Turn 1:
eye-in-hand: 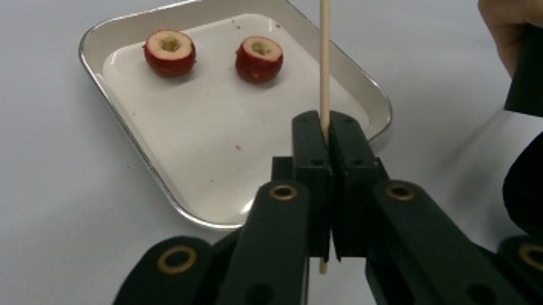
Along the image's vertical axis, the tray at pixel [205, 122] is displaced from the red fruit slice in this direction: down.
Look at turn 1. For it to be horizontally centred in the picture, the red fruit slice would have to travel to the right.
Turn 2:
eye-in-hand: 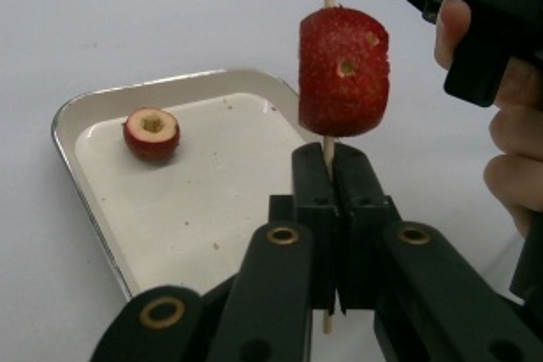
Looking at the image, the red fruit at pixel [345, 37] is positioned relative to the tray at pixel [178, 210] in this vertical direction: up.
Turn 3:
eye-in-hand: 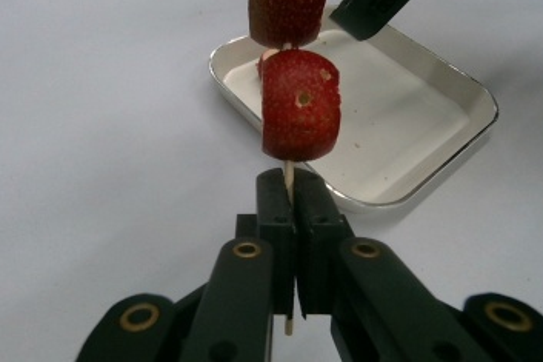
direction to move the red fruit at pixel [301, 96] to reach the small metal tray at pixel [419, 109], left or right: right
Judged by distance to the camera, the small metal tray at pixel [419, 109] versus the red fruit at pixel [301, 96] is farther.
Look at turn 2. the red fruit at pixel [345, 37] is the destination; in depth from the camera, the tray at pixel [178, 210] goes closer
